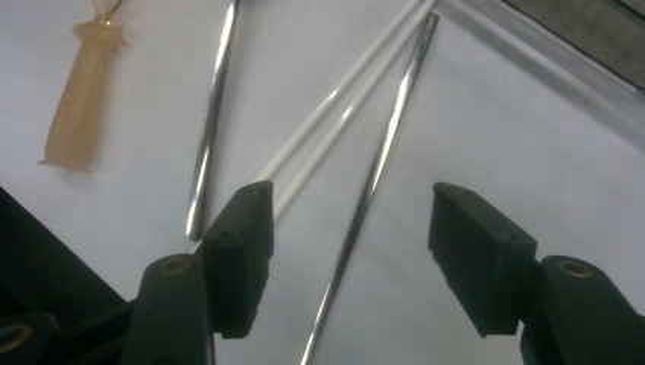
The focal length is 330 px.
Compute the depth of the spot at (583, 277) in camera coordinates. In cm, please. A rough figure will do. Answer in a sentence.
From the lens, the spot at (583, 277) is about 6 cm away.

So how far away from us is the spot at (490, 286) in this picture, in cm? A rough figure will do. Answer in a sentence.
Relative to the camera, the spot at (490, 286) sits at a depth of 7 cm.

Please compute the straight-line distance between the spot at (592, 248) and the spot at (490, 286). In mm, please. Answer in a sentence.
The vector from the spot at (592, 248) to the spot at (490, 286) has a length of 123 mm.

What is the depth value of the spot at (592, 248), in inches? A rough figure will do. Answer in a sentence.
The distance between the lens and the spot at (592, 248) is 6 in.

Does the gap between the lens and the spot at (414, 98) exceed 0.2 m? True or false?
false

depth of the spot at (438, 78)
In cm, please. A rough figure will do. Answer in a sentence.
Looking through the camera, the spot at (438, 78) is about 17 cm away.

